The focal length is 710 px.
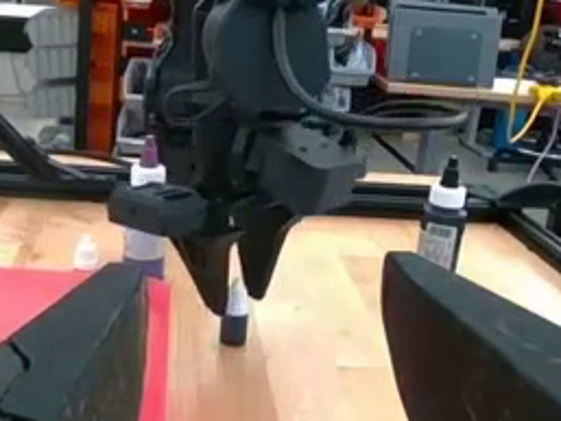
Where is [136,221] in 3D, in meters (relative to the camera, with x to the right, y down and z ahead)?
(-0.084, 0.006, 0.407)

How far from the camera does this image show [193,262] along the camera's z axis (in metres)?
0.47

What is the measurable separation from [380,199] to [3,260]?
0.42 meters

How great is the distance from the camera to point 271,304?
1.884 ft

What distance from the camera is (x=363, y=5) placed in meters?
2.17

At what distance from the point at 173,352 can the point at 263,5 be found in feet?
0.81

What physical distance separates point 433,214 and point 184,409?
273mm

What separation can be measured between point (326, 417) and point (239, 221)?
5.15 inches

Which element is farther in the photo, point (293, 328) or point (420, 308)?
point (293, 328)

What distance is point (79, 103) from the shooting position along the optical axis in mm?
2342

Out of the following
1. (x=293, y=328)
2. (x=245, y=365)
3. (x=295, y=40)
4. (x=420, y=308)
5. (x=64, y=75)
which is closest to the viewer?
(x=420, y=308)

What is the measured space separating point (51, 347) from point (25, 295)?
1.238 feet

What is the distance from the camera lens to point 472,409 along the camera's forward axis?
0.276 feet

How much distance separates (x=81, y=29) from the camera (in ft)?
7.38

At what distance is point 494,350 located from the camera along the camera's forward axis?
0.08m

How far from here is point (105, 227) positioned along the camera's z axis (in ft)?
2.25

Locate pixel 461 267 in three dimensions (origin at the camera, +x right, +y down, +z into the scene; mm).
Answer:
(166, 51, 692)

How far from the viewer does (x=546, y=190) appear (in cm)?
83.4

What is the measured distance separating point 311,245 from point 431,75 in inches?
60.92

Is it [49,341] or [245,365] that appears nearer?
[49,341]

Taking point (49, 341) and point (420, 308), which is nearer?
point (49, 341)

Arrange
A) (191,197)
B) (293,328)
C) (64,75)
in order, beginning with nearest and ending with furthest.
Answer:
(191,197)
(293,328)
(64,75)

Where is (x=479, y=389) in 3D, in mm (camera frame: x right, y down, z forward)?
(21, 19, 82)
